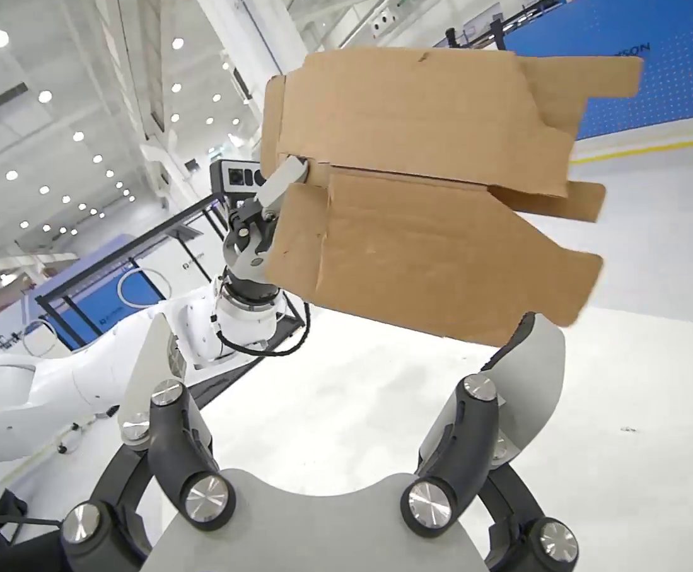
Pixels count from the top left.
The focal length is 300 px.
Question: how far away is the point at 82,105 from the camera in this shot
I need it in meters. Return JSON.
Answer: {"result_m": 3.770}

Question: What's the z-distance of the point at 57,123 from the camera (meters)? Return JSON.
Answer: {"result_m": 3.666}

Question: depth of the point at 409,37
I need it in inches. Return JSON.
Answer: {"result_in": 174.9}

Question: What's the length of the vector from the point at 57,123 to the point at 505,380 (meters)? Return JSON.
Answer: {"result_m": 5.781}

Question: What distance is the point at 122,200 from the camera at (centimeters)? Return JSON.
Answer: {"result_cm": 518.9}

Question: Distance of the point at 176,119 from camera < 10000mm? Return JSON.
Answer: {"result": true}

